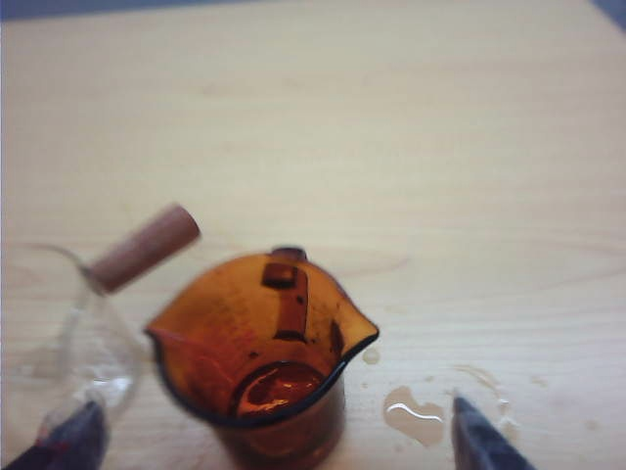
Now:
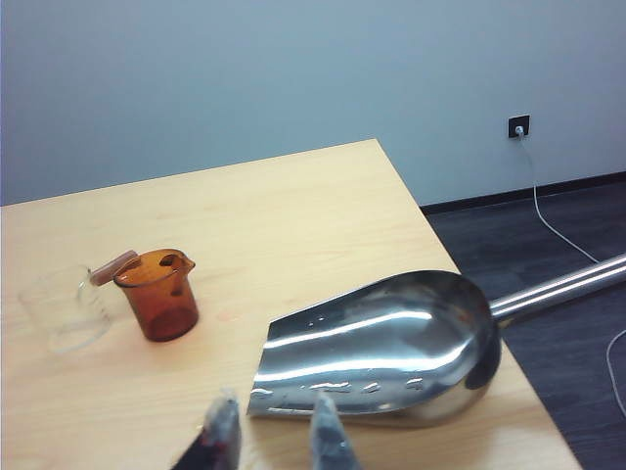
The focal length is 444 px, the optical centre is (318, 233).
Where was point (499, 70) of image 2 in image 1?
out of view
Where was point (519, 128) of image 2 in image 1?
out of view
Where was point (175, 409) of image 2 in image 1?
out of view
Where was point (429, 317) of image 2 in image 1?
out of view
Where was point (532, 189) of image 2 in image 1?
out of view
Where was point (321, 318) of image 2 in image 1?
out of view
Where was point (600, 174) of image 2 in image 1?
out of view
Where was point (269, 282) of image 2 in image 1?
[485, 320]
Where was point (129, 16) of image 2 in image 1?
out of view
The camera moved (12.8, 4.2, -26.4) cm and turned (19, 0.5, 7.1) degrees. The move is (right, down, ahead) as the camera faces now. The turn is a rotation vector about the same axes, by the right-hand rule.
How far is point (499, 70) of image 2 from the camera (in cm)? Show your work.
Match in image 1: out of view, so can't triangulate
Depth ≈ 178.1 cm
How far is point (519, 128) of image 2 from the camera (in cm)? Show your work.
Match in image 1: out of view, so can't triangulate
Depth ≈ 190.7 cm
